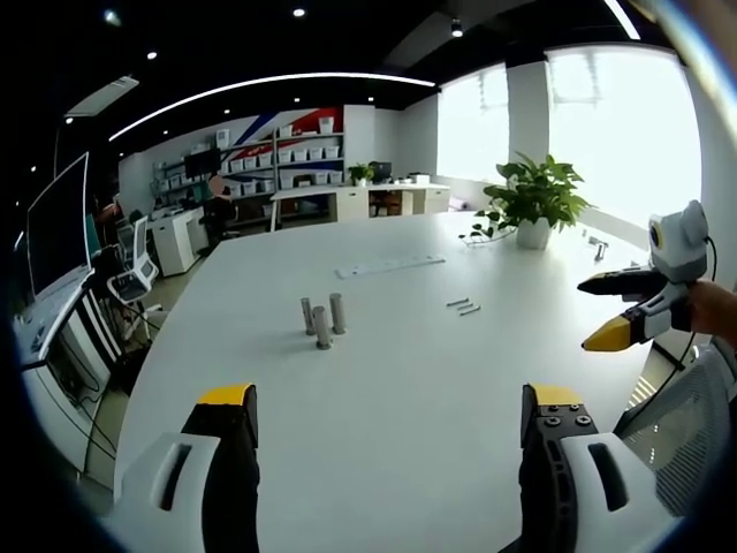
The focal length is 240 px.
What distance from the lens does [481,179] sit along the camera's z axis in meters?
3.168

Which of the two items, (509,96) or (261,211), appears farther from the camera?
(261,211)

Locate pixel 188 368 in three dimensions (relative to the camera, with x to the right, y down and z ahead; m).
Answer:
(-0.310, 0.140, 0.273)

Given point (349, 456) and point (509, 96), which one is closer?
point (349, 456)

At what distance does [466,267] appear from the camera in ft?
2.007

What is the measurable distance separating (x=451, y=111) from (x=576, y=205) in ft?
12.476

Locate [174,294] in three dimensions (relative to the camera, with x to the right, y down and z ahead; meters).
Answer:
(-2.453, 0.173, 2.058)

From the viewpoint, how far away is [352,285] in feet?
1.738

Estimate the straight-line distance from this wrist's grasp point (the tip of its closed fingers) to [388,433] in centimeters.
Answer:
14.9

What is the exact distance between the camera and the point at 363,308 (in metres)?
0.448

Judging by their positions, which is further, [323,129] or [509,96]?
[323,129]

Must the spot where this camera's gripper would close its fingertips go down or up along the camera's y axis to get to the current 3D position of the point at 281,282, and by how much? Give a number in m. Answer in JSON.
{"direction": "up", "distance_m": 0.051}

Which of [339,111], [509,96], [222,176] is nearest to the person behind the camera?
[509,96]

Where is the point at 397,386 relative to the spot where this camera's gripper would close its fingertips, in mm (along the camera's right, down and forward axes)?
(14, 75, 167)

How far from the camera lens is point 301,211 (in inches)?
187.52

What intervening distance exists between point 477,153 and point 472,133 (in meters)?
0.368

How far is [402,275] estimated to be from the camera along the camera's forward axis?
0.571 metres

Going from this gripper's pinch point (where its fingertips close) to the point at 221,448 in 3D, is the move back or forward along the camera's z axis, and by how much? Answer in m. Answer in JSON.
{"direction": "back", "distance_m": 0.066}

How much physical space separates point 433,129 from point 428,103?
65.7 centimetres

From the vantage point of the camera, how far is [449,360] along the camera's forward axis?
32.2cm

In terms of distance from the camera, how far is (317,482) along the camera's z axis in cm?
16.4

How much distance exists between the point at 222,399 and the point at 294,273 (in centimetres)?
54.3

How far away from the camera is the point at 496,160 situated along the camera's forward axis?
279.5cm

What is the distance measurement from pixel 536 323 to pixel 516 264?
0.304 metres

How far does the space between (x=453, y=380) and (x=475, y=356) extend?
0.197 feet

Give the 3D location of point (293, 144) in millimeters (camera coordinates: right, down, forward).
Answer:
(-2029, -3016, 4566)

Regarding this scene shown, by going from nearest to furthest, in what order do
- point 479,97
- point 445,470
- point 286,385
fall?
point 445,470, point 286,385, point 479,97
